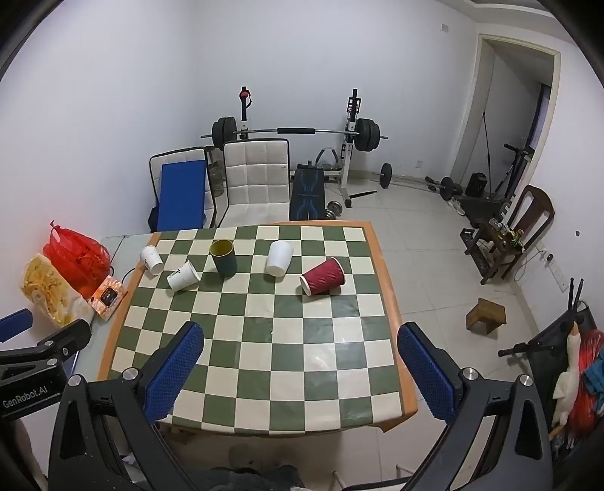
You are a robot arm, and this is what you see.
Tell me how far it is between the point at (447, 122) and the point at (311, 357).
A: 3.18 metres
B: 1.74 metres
A: 3.18 metres
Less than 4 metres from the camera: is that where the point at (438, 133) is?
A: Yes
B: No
A: Yes
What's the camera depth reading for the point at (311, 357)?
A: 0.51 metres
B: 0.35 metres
A: 0.51 metres
